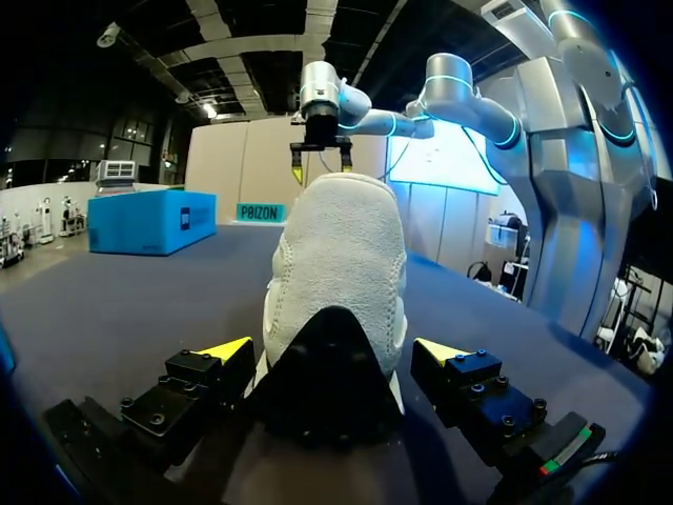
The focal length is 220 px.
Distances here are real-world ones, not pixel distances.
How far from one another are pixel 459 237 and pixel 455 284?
2.399 m

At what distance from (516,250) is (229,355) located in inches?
111.86

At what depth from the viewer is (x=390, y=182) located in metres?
2.076

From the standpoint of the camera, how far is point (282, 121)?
2108 mm

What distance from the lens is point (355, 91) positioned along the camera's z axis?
1.614 ft

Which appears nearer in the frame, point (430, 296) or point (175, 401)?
point (175, 401)

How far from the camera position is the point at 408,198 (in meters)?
2.187

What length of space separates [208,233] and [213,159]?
2127 mm

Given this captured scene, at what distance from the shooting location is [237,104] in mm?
4490

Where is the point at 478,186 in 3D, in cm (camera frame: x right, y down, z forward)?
(125.6, -61.8, 157.4)

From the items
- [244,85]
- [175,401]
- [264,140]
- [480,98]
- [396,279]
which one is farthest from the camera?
[244,85]

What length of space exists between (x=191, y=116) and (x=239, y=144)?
14.381 feet

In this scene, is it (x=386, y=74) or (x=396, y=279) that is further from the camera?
(x=386, y=74)

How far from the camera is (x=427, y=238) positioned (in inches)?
93.09

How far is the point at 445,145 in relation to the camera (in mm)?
1630

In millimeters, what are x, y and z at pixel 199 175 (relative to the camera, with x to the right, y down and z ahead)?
(-1635, -994, 2189)

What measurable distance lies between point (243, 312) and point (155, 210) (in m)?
0.344

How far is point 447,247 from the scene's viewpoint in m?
2.415

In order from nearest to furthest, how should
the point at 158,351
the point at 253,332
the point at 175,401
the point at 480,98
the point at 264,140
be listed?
1. the point at 175,401
2. the point at 158,351
3. the point at 253,332
4. the point at 480,98
5. the point at 264,140

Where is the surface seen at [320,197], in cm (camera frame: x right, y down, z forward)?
(-0.5, -2.2, 7.8)

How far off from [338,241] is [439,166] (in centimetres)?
203.6

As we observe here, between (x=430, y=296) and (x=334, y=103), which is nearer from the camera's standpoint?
(x=430, y=296)

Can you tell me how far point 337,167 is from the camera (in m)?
2.107
